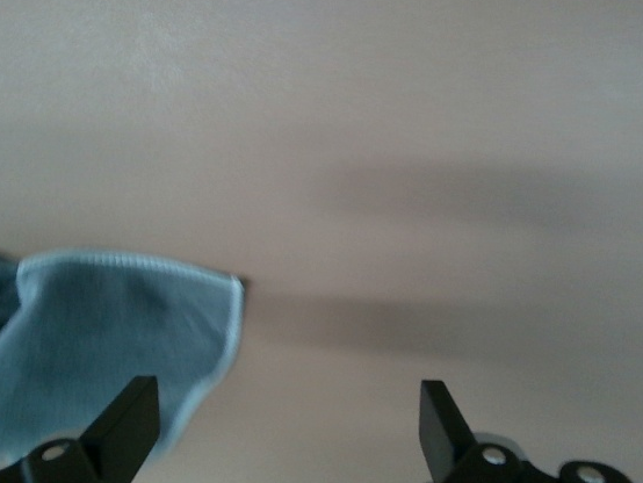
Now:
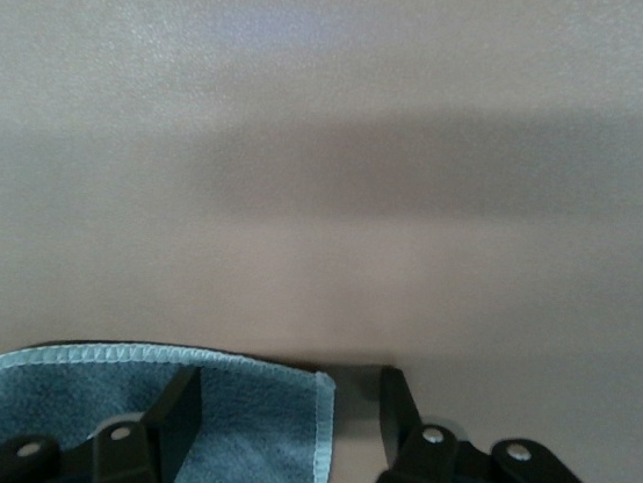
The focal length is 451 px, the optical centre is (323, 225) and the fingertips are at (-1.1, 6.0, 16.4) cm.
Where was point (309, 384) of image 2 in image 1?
[227, 285]
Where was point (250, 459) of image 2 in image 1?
[190, 326]
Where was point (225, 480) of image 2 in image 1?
[175, 335]
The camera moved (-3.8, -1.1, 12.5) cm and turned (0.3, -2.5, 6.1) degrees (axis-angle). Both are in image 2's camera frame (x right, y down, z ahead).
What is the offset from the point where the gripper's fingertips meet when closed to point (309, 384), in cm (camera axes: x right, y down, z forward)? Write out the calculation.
Match in image 1: (227, 285)
Lens distortion: small
Corrected for the turn = (227, 285) rotated by (-0.3, 2.5, -6.1) degrees = (254, 296)
Shift in y = 296 - 384 = -88 px
Pixels from centre = 296 - 225 = 71 px
Depth = (focal length * move down - pixels from centre * move ahead) / shift = (451 * (-1.1) - 71 * 12.5) / (-88) = (-496.1 - 887.5) / (-88) = -1383.6 / (-88) = 15.7 cm
Right of the camera = (x - centre x) * depth / focal length = (309 - 323) * 15.7 / 451 = -0.5 cm
Down from the camera = (y - centre y) * depth / focal length = (384 - 225) * 15.7 / 451 = 5.5 cm
Offset = (right, down, depth) - fingertips = (-0.5, 5.5, 15.7) - (-1.1, 6.0, 16.4) = (0.6, -0.5, -0.7) cm
Between the fingers? yes
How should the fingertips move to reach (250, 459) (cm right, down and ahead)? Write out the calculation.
Match in image 1: (190, 326)
Lens distortion: small
Corrected for the turn = (190, 326) rotated by (-0.3, 2.5, -6.1) degrees = (222, 340)
Shift in y = 340 - 459 = -119 px
Pixels from centre = 340 - 225 = 115 px
Depth = (focal length * move down - pixels from centre * move ahead) / shift = (451 * (-1.1) - 115 * 12.5) / (-119) = (-496.1 - 1437.5) / (-119) = -1933.6 / (-119) = 16.2 cm
Right of the camera = (x - centre x) * depth / focal length = (250 - 323) * 16.2 / 451 = -2.6 cm
Down from the camera = (y - centre y) * depth / focal length = (459 - 225) * 16.2 / 451 = 8.4 cm
Offset = (right, down, depth) - fingertips = (-2.6, 8.4, 16.2) - (-1.1, 6.0, 16.4) = (-1.5, 2.4, -0.2) cm
Between the fingers? no
